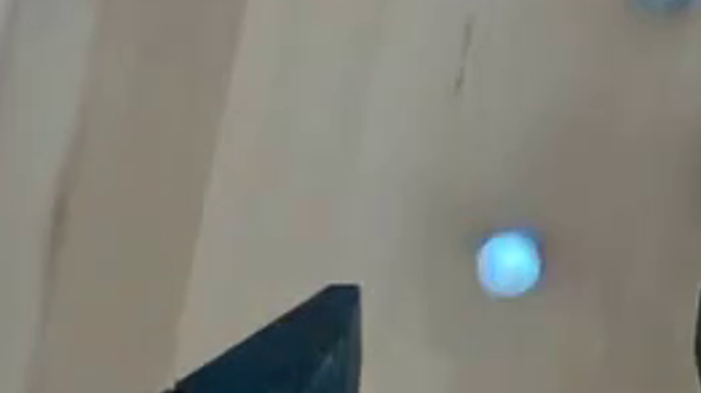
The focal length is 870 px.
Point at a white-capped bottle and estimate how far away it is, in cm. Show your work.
Location: (504, 263)
Edges: (477, 269), (541, 259)
Span in pixels = sqrt((541 - 477)**2 + (269 - 259)**2) = 65 px
True span ~ 1.9 cm
Distance = focal length * true span / span in pixels = 870 * 1.9 / 65 = 25.4 cm
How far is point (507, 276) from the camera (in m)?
0.25
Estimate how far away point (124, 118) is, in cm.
29.1
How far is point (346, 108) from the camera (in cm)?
28.3
